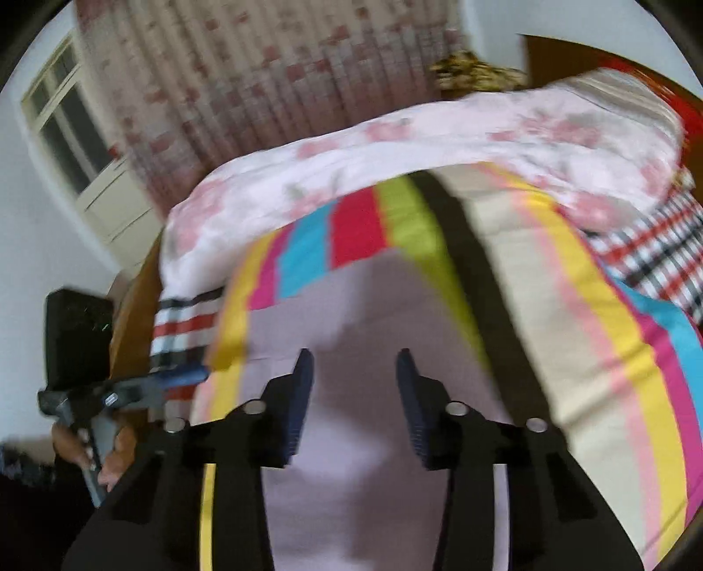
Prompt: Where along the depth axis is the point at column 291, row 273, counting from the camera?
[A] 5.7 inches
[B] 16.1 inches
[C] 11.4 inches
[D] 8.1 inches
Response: C

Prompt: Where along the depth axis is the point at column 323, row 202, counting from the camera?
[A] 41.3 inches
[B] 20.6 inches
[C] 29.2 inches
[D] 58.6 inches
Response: B

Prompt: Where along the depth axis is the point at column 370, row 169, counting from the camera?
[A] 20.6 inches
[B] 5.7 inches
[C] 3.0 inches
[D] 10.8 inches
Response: A

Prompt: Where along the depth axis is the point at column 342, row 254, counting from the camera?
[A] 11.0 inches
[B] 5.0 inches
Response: A

